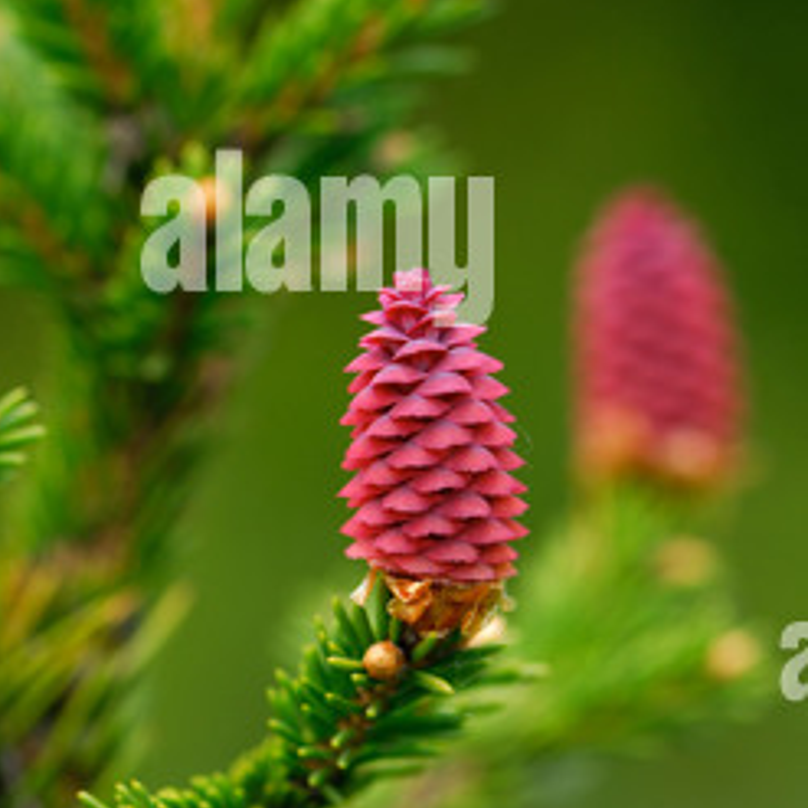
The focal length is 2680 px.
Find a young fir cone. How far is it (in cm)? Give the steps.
Pixel: (433, 462)
Opposite edges: (413, 273), (449, 632)
Size in pixels = sqrt((449 - 413)**2 + (632 - 273)**2) = 361 px
Physical size ~ 4.5 cm
Depth = focal length * physical size / size in pixels = 2680 * 4.5 / 361 = 33.4 cm
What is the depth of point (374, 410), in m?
0.336
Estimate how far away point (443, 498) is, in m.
0.332
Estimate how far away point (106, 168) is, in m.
0.445
